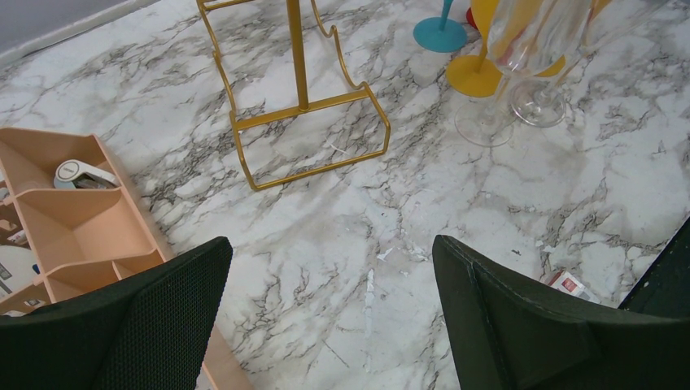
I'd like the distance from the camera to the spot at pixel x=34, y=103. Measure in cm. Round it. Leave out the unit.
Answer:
44
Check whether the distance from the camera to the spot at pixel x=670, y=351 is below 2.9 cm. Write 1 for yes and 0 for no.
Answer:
0
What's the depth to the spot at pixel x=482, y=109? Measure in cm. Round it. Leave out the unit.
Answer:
42
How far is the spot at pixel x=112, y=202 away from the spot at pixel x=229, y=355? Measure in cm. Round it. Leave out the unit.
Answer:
19
